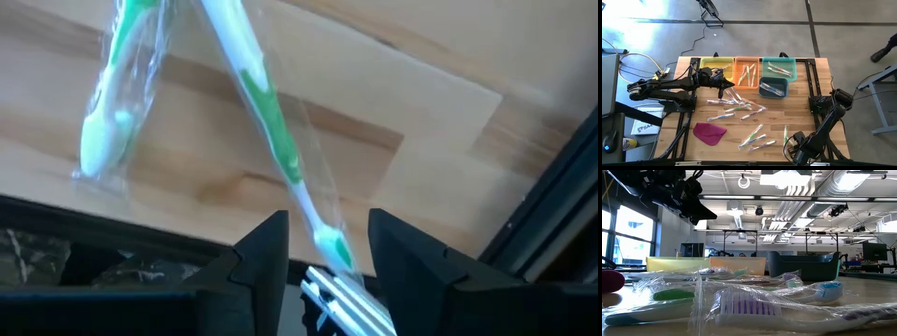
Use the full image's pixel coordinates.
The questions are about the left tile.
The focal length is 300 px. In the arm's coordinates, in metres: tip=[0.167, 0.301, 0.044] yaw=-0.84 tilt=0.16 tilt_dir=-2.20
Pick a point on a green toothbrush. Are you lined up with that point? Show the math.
Green toothbrush: at (271, 130)
Going straight down, the gripper lands at: (323, 157)
Error right in the image ≈ -0.024 m
Error up in the image ≈ 0.018 m
Image right, in the arm's axes = (cos(yaw), sin(yaw)) = (cos(-0.84), sin(-0.84)) = (0.667, -0.745)
Image up, in the arm's axes = (-sin(yaw), cos(yaw)) = (0.745, 0.667)
Move = error right × image right + error up × image up = -0.024 × (0.667, -0.745) + 0.018 × (0.745, 0.667) = (-0.003, 0.030) m
Goal = tip + move = (0.167, 0.301) + (-0.003, 0.030) = (0.164, 0.331) m
Distance to move = √((-0.003)² + 0.030²) = 0.030 m
Lined up (within 0.02 m)? 0.030 ≥ 0.02, so no
